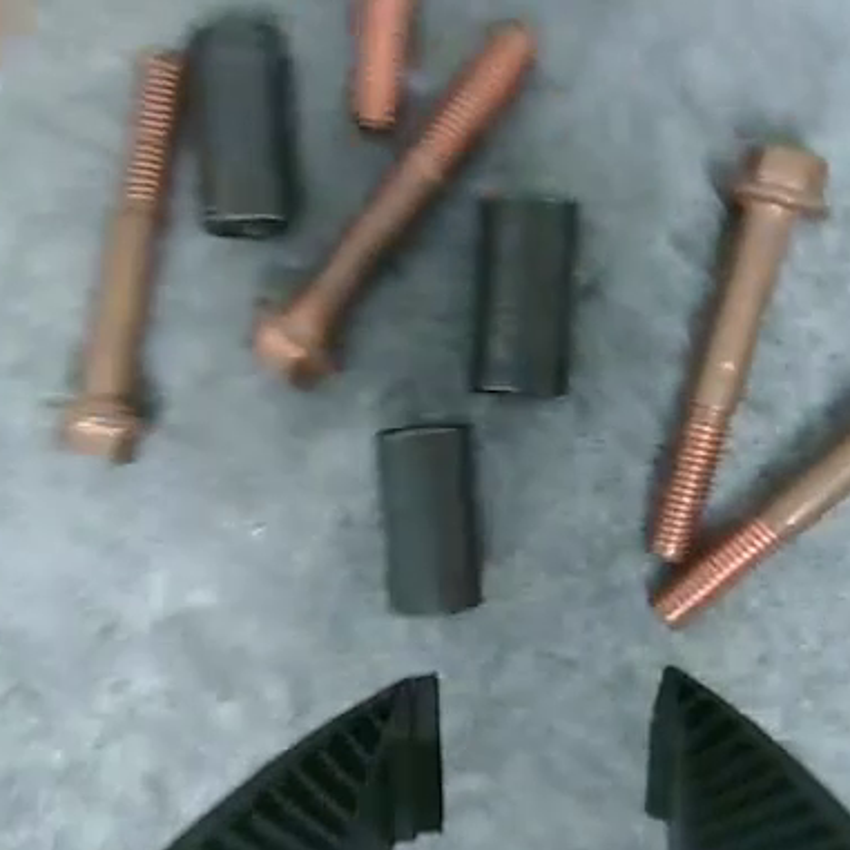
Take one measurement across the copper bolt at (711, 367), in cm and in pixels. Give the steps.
True span ≈ 6.4 cm
Endpoints: (661, 493), (799, 149)
Apparent span = √((799 - 661)² + (493 - 149)²) = 371 px
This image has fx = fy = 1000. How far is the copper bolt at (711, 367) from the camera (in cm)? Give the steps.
Depth = focal length × true span / apparent span = 1000 × 6.4 / 371 = 17.3 cm
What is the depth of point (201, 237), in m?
0.194
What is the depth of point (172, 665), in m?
0.205
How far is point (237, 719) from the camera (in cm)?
20.6
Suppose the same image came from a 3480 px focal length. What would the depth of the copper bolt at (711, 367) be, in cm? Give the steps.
Depth = focal length × true span / apparent span = 3480 × 6.4 / 371 = 60.0 cm
